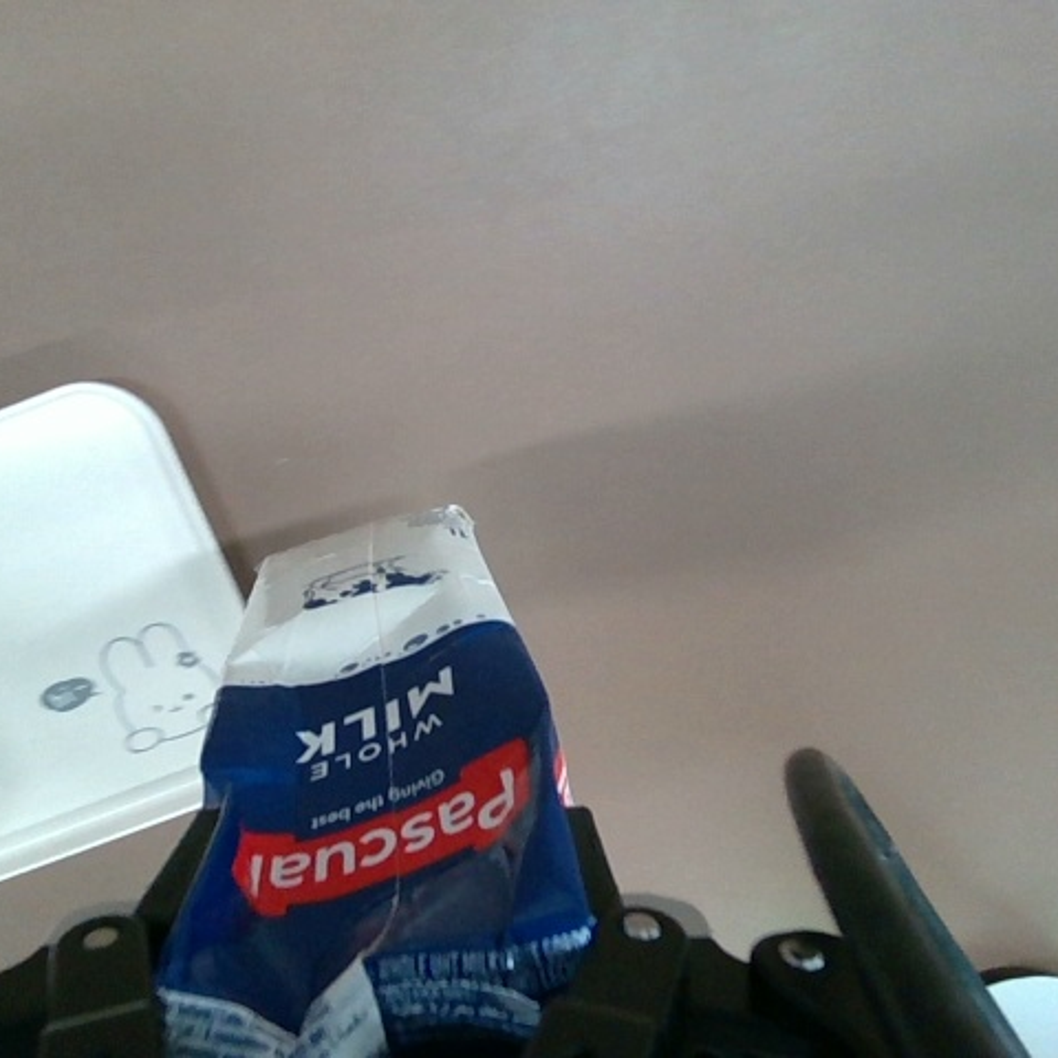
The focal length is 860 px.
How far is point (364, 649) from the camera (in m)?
0.19
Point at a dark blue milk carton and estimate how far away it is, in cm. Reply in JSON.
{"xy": [386, 902], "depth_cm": 12.3}
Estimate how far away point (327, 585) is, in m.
0.23
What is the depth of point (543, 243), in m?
0.39
